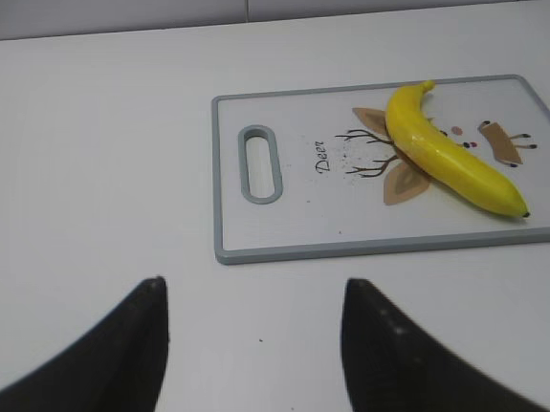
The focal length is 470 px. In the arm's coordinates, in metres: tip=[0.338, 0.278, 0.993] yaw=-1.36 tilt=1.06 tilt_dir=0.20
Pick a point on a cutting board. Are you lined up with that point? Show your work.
Cutting board: pixel (346, 197)
Where the gripper would land if lowered vertically: below the picture
Error right in the picture ~ 0.093 m
Error up in the picture ~ 0.230 m
Picture right, in the arm's axes = (cos(yaw), sin(yaw)) = (cos(-1.36), sin(-1.36)) = (0.209, -0.978)
Picture up, in the arm's axes = (-sin(yaw), cos(yaw)) = (0.978, 0.209)
Move = error right * picture right + error up * picture up = 0.093 * (0.209, -0.978) + 0.230 * (0.978, 0.209) = (0.244, -0.043) m
New position = tip + move = (0.338, 0.278) + (0.244, -0.043) = (0.582, 0.235) m
Distance to move = sqrt(0.244**2 + (-0.043)**2) = 0.248 m
Lined up (within 0.02 m)? 0.248 >= 0.02, so no
